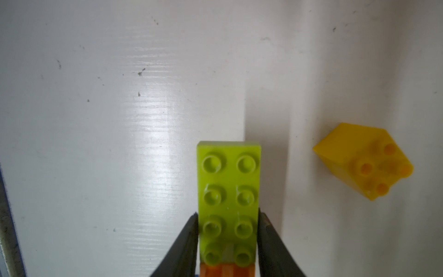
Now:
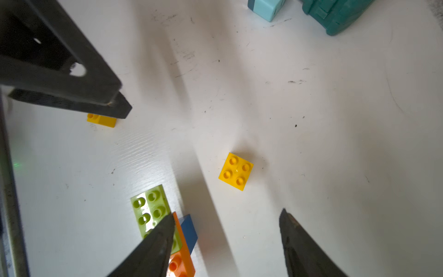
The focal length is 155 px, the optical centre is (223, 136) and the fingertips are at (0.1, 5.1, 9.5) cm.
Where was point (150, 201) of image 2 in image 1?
[239, 171]
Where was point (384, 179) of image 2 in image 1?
out of view
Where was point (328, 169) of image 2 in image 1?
out of view
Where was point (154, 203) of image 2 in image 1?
[246, 178]
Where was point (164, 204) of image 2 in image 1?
[257, 188]
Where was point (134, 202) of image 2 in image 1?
[205, 160]
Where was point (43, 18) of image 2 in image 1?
out of view
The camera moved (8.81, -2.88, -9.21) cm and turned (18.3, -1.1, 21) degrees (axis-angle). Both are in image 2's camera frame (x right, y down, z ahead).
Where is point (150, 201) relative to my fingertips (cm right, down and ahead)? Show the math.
Same point in image 1: (239, 171)
Lens distortion: small
Corrected for the turn = (239, 171) rotated by (-18.3, 1.1, -21) degrees = (267, 218)
Disparity in x = 267 − 150 = 117 px
Pixels from centre = 267 − 223 = 44 px
Depth = (focal length × move right − pixels from centre × move ahead) ÷ disparity = (155 × 8.81 − 44 × (-9.21)) ÷ 117 = (1365.55 − (-405.24)) ÷ 117 = 1770.79 ÷ 117 = 15.1 cm
Right of the camera ≈ -7.2 cm
Down from the camera ≈ 5.9 cm
From the fingertips = (right, down, depth) − fingertips = (-7.2, 5.9, 15.1) − (0.1, 5.1, 9.5) = (-7.3, 0.8, 5.6) cm
Would closing now pinch that exact spot? no
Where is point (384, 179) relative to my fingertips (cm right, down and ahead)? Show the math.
Same point in image 1: out of view, so can't triangulate
Depth by eye ≈ 22.0 cm
Right of the camera ≈ 22.8 cm
Down from the camera ≈ 5.7 cm
From the fingertips = (right, down, depth) − fingertips = (22.8, 5.7, 22.0) − (0.1, 5.1, 9.5) = (22.7, 0.6, 12.5) cm
Would closing now pinch that exact spot? no
